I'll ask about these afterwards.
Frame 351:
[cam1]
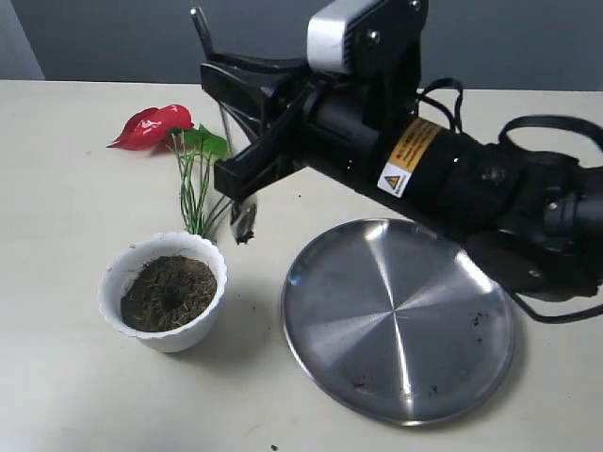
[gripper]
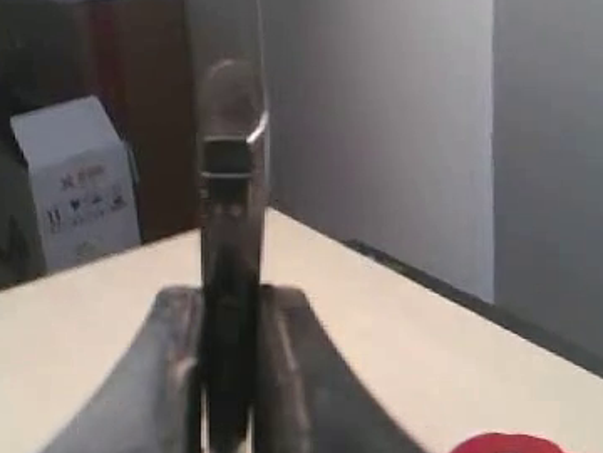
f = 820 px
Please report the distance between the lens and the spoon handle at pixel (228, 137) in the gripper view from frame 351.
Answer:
approx. 0.099 m
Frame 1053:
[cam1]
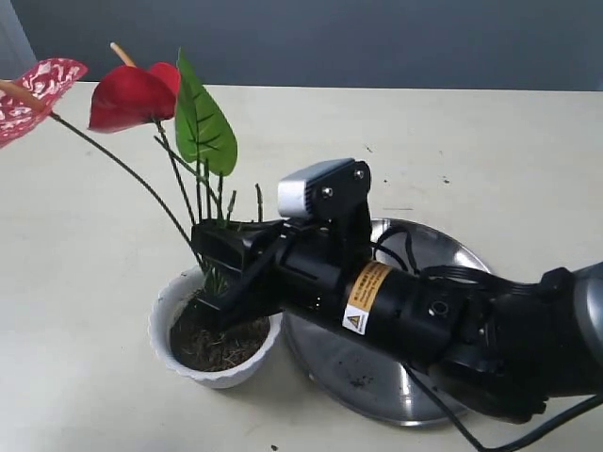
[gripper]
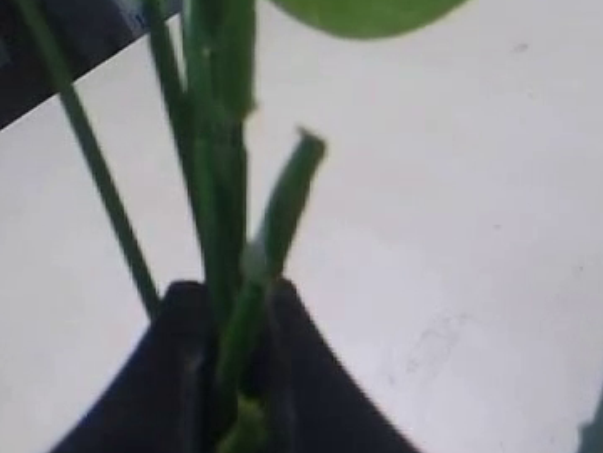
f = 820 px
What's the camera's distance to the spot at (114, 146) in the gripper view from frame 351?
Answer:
approx. 1.614 m
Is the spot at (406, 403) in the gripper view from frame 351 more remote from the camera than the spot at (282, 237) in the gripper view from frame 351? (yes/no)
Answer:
no
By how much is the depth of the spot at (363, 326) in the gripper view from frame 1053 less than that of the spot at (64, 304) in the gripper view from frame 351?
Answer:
0.433 m
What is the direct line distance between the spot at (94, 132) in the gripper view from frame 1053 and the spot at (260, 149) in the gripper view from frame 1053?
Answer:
approx. 0.165 m
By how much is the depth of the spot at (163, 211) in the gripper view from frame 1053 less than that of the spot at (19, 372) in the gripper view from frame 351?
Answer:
0.210 m
